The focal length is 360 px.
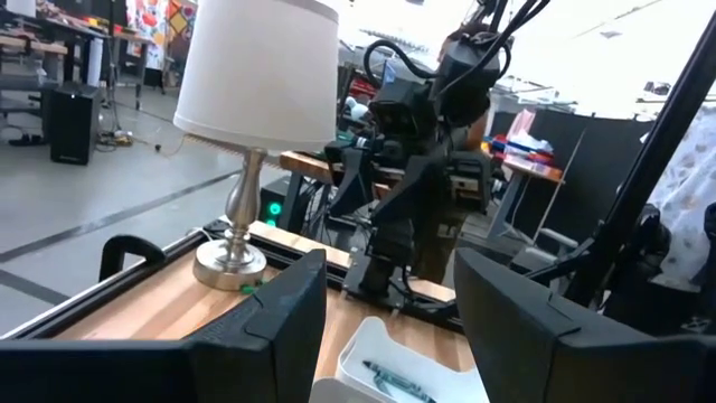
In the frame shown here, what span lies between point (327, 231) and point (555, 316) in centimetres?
275.8

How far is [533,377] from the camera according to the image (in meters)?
0.067

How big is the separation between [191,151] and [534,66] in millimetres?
4428

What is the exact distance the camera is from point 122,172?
10.414ft

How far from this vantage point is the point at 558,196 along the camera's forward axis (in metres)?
3.700

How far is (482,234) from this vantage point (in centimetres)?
391.5

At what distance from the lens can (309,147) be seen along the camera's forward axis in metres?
0.535

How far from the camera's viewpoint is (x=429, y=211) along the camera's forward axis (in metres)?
0.349

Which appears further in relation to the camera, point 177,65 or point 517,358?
point 177,65

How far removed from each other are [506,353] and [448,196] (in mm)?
284

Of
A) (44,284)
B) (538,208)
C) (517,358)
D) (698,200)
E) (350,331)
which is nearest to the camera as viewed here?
(517,358)

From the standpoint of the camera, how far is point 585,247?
25.51 inches

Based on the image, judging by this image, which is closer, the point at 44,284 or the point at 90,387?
the point at 90,387

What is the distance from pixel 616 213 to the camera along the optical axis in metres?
0.616

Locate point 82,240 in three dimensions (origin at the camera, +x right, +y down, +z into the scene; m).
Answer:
(-1.638, 0.210, 2.113)

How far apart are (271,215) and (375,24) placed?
12.779 ft

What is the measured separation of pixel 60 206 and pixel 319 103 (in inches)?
105.40

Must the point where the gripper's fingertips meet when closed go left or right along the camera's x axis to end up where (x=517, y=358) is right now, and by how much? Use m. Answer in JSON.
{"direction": "right", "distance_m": 0.021}

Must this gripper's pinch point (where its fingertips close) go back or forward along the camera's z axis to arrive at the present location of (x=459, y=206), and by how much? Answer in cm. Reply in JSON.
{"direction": "forward", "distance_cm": 24.3}

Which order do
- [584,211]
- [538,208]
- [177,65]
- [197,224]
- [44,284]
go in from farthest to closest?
[177,65] > [538,208] > [584,211] > [197,224] > [44,284]

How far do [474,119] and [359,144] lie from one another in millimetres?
129

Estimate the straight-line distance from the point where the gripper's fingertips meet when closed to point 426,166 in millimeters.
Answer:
231

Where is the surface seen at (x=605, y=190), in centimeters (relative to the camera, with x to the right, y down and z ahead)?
(224.8, -12.5, 328.8)

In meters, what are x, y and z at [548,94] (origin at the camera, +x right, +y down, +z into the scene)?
(2.358, -1.374, 4.500)

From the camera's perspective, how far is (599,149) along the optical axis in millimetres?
3473

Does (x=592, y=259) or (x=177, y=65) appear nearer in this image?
(x=592, y=259)

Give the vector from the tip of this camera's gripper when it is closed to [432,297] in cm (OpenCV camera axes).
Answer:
(14.5, 18.1, 67.2)
